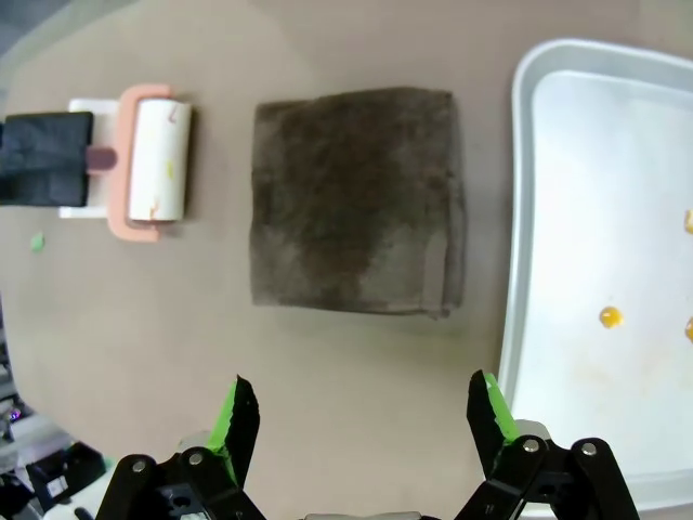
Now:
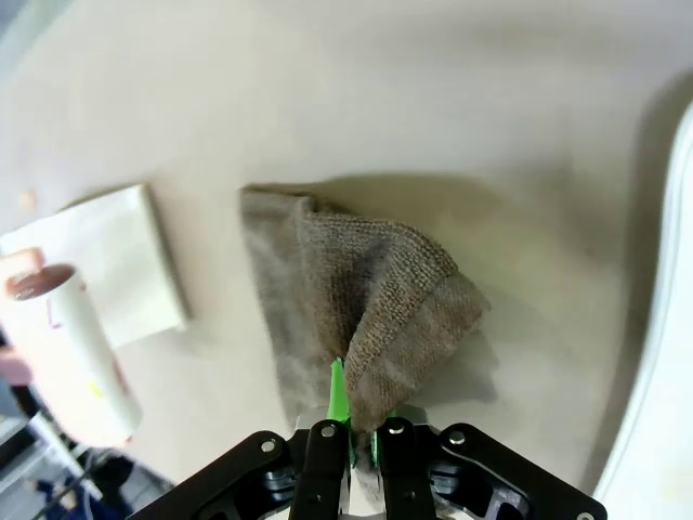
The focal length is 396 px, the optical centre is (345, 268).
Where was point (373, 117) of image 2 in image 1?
[364, 67]
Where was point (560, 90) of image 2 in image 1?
[463, 59]
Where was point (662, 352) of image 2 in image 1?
[539, 212]
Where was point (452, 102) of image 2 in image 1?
[407, 62]
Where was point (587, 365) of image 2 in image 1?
[486, 222]
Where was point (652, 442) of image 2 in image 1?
[552, 302]
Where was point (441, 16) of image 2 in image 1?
[408, 24]
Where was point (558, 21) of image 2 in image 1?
[466, 28]
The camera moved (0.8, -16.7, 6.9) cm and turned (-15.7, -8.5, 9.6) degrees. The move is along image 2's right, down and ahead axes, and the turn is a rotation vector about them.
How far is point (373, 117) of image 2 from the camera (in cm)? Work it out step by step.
In image 1: (364, 67)
Lens distortion: too large to triangulate
Estimated depth ~ 15.7 cm
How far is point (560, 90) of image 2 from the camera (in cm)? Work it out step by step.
In image 1: (463, 59)
Lens distortion: too large to triangulate
Estimated depth ~ 12.3 cm
